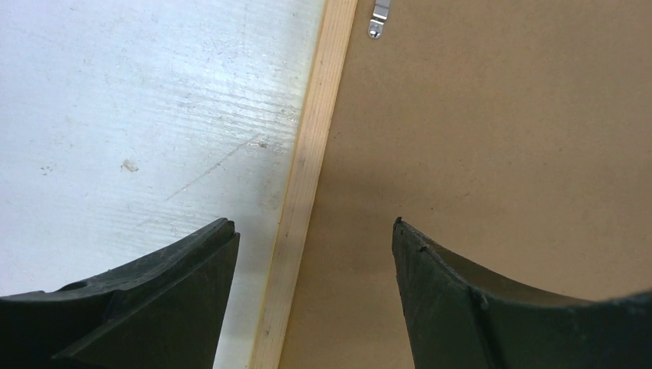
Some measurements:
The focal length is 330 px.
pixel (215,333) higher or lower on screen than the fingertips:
lower
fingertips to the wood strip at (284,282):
5.7 cm
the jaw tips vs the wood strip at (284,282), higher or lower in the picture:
higher
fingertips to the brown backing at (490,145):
11.7 cm
